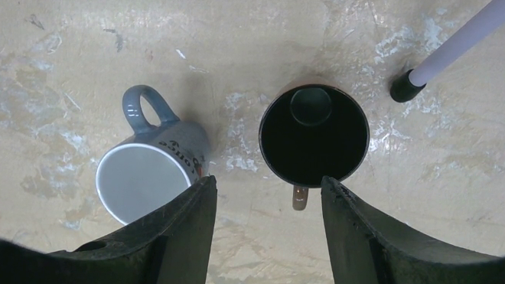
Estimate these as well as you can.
Does moving the grey mug at (147, 172) a short way to the right in the image take it farther from the dark mug at (314, 135)?
no
Which way, left or right, would the grey mug at (147, 172) travel in the picture if someone kicked it straight away from the dark mug at (314, 135)?
left
